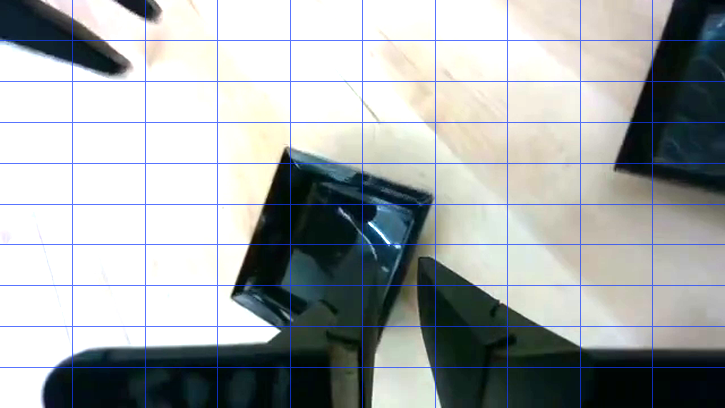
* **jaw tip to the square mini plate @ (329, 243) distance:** 4.1 centimeters
